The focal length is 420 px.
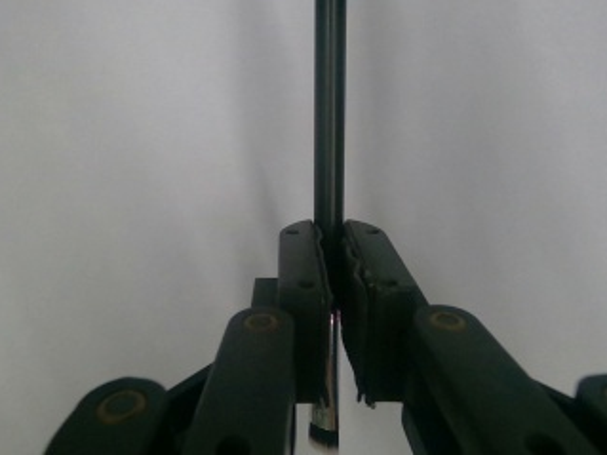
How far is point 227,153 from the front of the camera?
14.1 cm

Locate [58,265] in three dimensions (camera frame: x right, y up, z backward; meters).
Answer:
(-0.087, -0.013, -0.143)

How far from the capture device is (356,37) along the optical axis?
0.454 feet

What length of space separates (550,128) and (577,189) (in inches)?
0.93

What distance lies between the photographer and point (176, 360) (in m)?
0.148

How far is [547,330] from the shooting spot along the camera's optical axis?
15.2 centimetres

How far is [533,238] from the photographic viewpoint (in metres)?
0.148

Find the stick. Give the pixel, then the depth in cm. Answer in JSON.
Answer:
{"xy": [328, 113], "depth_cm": 8.3}

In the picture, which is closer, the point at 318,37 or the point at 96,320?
the point at 318,37

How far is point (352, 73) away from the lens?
140 mm

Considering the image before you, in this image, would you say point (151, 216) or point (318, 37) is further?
point (151, 216)

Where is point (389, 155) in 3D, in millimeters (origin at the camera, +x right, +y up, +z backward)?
(29, 25, -143)

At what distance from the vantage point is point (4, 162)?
13.9cm

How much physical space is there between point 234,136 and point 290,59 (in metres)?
0.032

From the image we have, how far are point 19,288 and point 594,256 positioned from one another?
205 millimetres

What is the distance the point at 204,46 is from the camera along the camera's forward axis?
0.450 feet

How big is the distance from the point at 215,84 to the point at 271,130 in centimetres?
2.4

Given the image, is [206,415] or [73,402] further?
[73,402]
